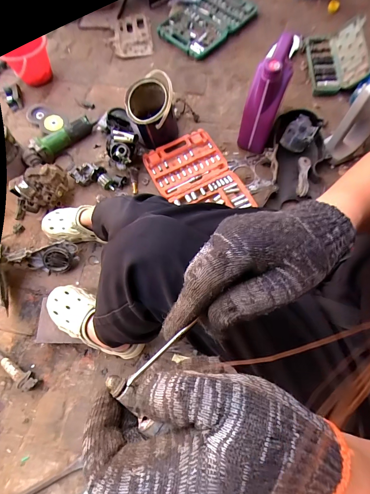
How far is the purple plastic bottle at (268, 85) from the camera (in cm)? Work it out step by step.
Edge pixels: (289, 32), (245, 151)
Actual size ≈ 37.4 cm
Apparent size = √((289 − 245)² + (151 − 32)²) = 127 px
Focal length ≈ 270 px
Distance from the camera = focal length × actual size ÷ apparent size = 270 × 37.4 ÷ 127 = 79.5 cm
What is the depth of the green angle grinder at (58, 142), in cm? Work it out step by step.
Edge pixels: (33, 152), (96, 122)
Actual size ≈ 23.2 cm
Apparent size = √((96 − 33)² + (152 − 122)²) = 70 px
Distance from the camera = focal length × actual size ÷ apparent size = 270 × 23.2 ÷ 70 = 89.5 cm
